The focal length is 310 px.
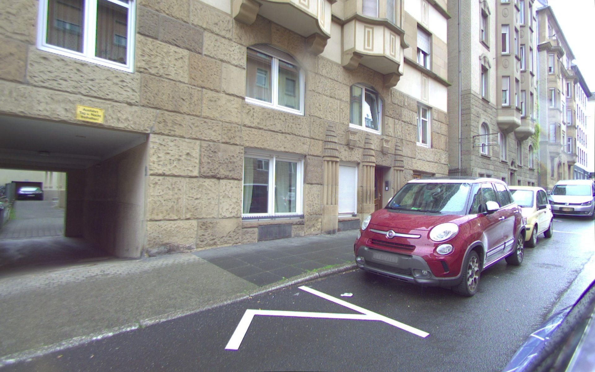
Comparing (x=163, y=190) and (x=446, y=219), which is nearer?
(x=446, y=219)

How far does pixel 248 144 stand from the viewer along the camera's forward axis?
23.9ft

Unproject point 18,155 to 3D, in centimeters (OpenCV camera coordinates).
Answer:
(-913, -86, 1023)

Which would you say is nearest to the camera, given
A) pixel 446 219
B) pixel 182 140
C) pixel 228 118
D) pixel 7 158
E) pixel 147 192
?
pixel 446 219

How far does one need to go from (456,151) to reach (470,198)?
14.1m

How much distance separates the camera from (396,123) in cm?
1158

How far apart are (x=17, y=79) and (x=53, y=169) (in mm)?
9425

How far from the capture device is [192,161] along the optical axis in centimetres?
639

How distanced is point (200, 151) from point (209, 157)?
0.78ft

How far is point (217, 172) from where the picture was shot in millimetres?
6729

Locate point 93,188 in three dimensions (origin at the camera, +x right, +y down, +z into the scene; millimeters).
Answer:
(-7151, 190, 10968)

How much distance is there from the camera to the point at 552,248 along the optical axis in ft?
24.2

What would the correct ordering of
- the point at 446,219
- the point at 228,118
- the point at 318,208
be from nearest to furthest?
the point at 446,219 < the point at 228,118 < the point at 318,208

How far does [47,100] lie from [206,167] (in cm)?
281

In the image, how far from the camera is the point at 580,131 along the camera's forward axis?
42200mm

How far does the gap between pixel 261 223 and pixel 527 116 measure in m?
23.2

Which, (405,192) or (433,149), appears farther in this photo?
(433,149)

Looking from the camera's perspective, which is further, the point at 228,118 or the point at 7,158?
the point at 7,158

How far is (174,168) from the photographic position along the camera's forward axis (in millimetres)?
6134

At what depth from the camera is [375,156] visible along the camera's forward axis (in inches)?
417

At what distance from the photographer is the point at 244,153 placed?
7.32m

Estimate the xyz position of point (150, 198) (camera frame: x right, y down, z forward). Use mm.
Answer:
(-2722, 300, 5846)

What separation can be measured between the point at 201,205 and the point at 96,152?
16.6 feet
